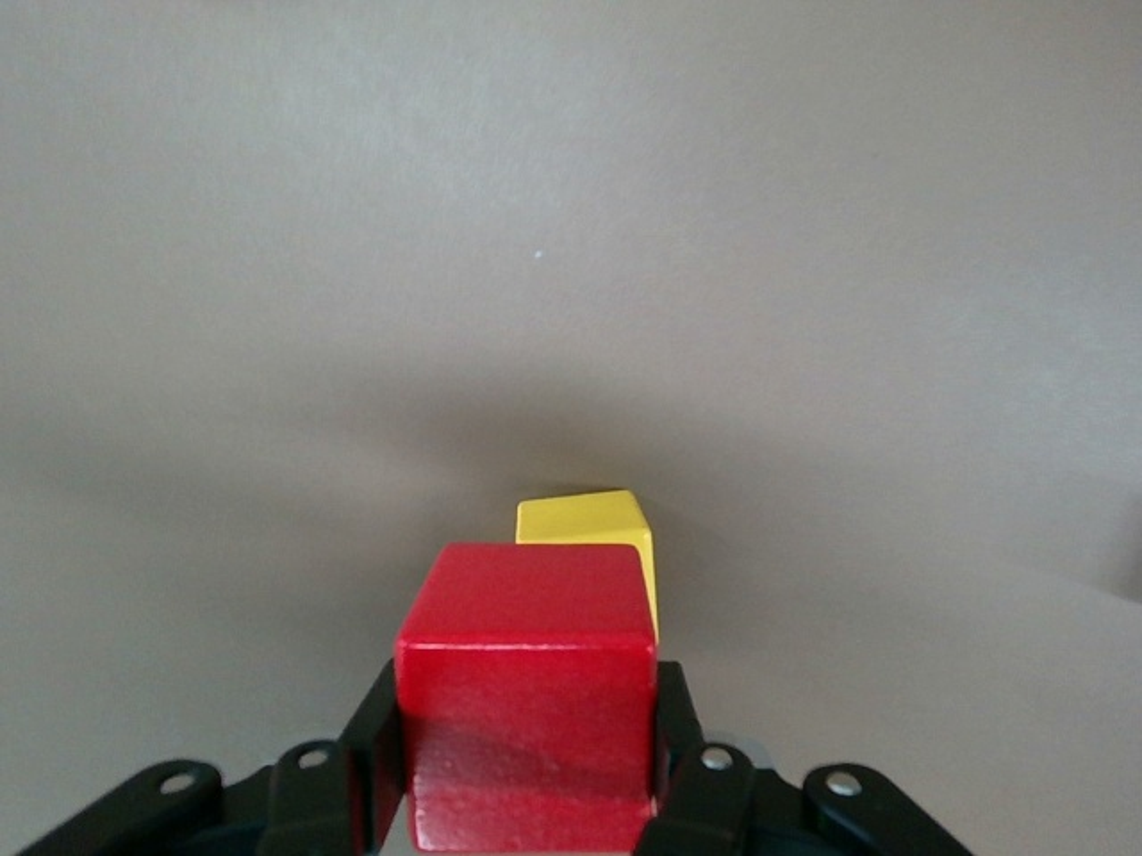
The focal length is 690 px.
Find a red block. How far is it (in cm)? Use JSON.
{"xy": [525, 642], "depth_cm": 13.3}
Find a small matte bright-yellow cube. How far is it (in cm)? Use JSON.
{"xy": [584, 518], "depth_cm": 27.2}
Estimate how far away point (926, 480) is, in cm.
31.0
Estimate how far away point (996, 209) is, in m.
0.28
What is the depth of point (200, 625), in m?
0.30
